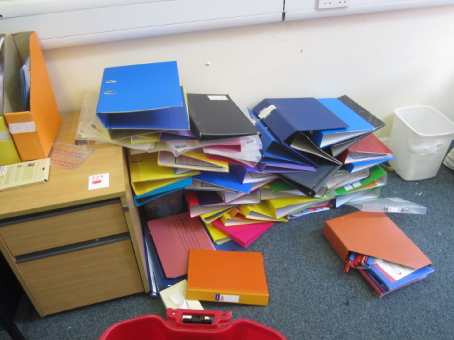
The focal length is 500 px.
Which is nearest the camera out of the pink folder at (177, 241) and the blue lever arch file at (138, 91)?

the blue lever arch file

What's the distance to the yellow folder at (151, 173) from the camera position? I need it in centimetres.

about 178 centimetres

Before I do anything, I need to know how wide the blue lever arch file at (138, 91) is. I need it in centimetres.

about 29 centimetres

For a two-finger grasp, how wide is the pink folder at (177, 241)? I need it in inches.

about 10 inches

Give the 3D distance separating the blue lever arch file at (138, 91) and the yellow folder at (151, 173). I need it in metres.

about 0.29 metres

